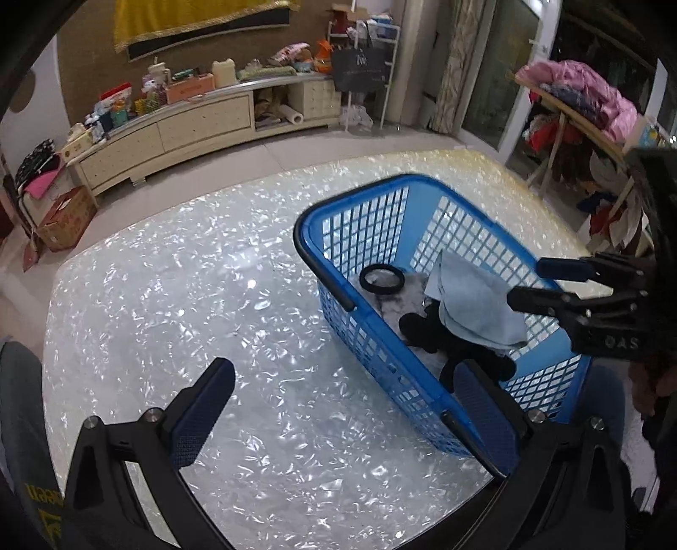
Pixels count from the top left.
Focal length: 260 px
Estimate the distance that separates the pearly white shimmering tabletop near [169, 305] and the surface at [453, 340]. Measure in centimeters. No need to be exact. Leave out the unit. 33
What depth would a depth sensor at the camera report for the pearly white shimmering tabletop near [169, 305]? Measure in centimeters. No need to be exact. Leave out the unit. 29
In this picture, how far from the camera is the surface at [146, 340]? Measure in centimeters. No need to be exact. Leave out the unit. 26
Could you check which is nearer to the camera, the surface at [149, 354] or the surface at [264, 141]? surface at [149, 354]
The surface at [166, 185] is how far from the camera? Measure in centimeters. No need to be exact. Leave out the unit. 112
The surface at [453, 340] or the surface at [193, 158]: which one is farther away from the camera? surface at [193, 158]
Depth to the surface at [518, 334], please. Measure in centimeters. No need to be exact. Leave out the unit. 17
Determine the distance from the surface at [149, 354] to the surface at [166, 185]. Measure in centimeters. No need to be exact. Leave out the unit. 130
